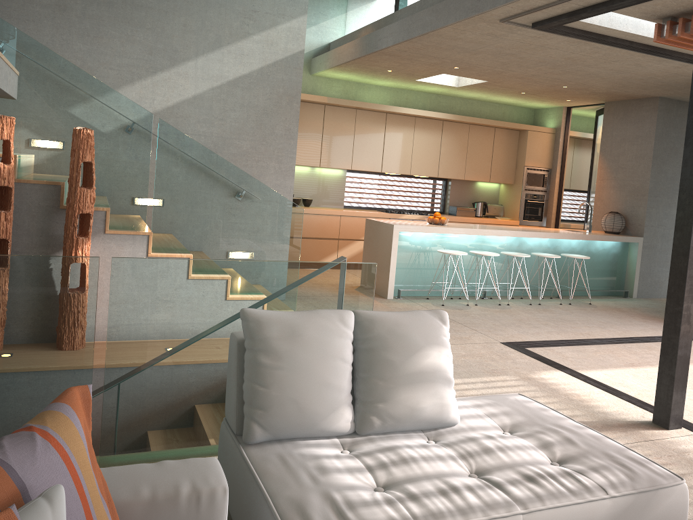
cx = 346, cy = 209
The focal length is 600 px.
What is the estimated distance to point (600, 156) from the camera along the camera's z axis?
377 inches

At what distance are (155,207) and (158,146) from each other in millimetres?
486

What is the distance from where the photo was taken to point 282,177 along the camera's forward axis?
6.55m

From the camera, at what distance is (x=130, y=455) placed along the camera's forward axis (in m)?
2.79

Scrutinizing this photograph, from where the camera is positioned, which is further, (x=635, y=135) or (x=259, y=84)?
(x=635, y=135)

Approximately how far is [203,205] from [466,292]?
4.15 m

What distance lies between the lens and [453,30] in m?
5.90

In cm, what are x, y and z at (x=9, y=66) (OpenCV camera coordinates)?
(-215, -91, 380)

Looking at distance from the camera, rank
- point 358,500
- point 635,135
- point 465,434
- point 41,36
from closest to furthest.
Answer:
point 358,500 → point 465,434 → point 41,36 → point 635,135

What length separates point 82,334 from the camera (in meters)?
2.67

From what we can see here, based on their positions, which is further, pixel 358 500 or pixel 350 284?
pixel 350 284

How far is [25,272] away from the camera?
256 centimetres

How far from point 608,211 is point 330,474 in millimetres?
8461

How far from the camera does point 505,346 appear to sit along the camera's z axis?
5483 millimetres

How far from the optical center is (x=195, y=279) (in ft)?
9.33

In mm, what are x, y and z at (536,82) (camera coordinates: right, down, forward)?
(2643, -1774, 8326)

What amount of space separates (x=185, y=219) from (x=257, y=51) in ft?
7.56

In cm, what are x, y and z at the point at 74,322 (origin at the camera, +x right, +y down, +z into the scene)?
(-120, 50, 265)

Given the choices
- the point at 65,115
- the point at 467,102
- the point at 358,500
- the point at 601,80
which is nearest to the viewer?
the point at 358,500

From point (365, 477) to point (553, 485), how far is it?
0.66 m

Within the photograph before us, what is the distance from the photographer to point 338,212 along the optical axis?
29.7 ft

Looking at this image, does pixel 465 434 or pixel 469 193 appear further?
pixel 469 193

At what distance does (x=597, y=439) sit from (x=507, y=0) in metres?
3.58
